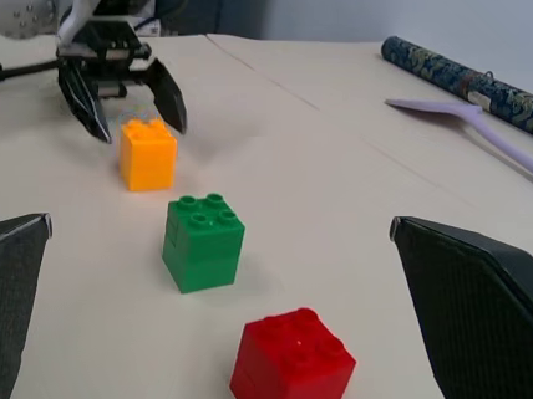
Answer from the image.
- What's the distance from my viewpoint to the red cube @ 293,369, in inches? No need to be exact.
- 7 in
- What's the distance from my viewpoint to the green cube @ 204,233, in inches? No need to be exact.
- 10 in
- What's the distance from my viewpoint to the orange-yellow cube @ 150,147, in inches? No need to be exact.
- 13 in
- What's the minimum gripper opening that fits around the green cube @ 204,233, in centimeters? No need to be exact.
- 4 cm
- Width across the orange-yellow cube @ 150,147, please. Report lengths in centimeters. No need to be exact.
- 4 cm
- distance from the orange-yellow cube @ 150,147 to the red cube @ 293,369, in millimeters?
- 188 mm
